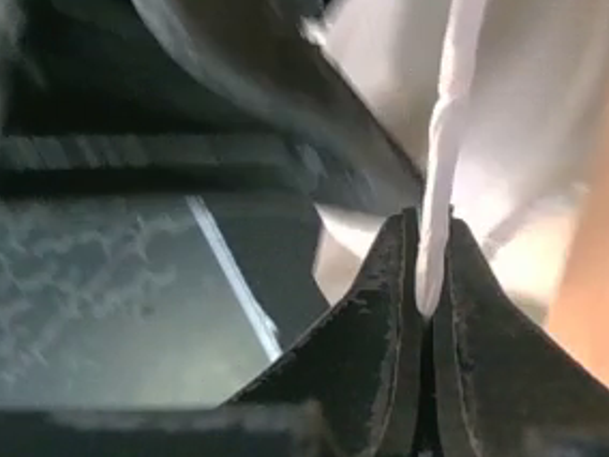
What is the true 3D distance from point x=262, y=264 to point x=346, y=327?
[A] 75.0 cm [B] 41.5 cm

B

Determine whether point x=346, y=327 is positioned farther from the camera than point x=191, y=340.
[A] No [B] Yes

A

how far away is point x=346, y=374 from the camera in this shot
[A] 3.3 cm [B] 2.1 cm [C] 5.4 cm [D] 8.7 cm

D

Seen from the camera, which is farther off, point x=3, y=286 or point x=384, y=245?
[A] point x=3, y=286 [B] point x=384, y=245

A

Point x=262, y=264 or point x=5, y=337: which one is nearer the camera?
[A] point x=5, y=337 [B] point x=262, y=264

B

